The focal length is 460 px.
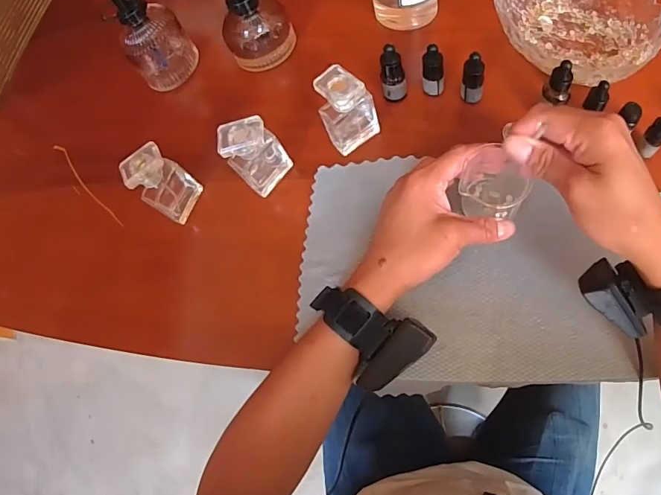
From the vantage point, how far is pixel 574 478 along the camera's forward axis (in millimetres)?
501

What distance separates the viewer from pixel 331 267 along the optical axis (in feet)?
1.403

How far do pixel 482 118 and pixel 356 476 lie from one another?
1.538 ft

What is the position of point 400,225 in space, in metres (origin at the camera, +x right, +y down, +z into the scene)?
(0.055, -0.018, 0.358)

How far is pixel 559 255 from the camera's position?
0.385 m

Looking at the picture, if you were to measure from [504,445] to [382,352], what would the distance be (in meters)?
0.358

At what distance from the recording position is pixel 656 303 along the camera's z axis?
251mm

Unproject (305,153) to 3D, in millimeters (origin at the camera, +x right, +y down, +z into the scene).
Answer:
(-28, -97, 470)

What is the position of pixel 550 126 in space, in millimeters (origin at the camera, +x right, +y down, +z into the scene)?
(136, -78, 258)

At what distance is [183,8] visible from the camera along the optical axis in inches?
26.16

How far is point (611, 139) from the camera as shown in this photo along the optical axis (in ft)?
0.759

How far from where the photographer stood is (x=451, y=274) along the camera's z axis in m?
0.403

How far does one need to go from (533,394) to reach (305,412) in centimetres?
46.3

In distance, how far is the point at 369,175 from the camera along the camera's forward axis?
447mm

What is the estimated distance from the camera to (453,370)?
1.247 feet

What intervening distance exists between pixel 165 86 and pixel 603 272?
1.729 ft
